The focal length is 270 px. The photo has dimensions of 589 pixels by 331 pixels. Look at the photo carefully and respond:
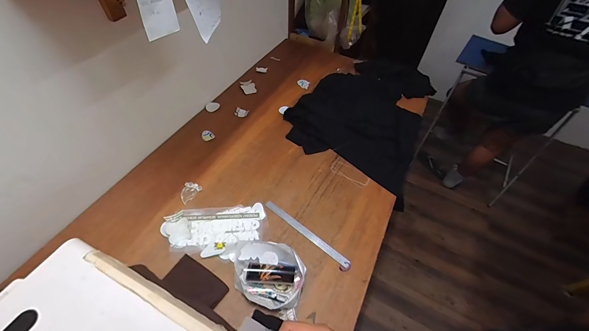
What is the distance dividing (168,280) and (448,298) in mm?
1576

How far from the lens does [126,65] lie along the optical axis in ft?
2.853

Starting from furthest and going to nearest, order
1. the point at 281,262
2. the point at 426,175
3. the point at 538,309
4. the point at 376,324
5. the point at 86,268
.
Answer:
the point at 426,175 → the point at 538,309 → the point at 376,324 → the point at 281,262 → the point at 86,268

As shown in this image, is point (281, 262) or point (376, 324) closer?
point (281, 262)

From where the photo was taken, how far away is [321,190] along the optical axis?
1.001 m

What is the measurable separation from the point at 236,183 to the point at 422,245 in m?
1.372

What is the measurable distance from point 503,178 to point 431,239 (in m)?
0.754

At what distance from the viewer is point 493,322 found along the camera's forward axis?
4.999ft

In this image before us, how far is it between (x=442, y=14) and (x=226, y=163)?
2377mm

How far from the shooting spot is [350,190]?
1016mm

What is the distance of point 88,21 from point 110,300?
71.4 centimetres

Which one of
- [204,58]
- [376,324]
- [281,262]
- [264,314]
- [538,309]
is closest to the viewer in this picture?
[264,314]

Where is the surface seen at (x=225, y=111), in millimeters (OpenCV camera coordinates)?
(-311, -245, 1236)

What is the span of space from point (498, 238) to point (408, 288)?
0.826m

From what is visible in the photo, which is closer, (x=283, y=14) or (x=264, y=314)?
(x=264, y=314)

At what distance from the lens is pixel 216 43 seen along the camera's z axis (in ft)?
3.196

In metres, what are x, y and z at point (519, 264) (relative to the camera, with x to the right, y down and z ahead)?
(1.488, 0.656, 1.802)

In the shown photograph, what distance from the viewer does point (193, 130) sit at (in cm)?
115.4

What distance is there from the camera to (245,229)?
88.6 cm

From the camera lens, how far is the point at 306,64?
1.541 m

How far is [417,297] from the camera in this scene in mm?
1567

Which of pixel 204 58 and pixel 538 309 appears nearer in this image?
pixel 204 58

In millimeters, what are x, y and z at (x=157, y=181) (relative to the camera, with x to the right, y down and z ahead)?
(-482, 55, 957)
